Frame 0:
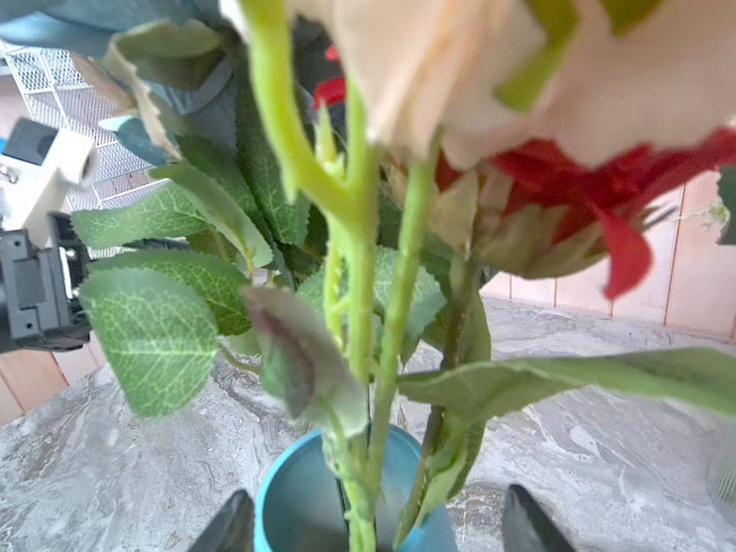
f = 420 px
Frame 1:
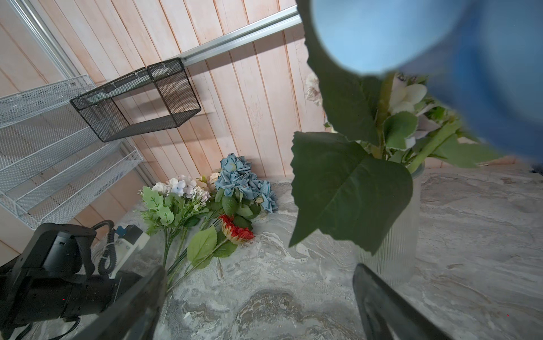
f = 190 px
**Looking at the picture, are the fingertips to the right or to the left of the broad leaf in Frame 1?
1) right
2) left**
2

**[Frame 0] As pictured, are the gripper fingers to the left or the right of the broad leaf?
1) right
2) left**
1

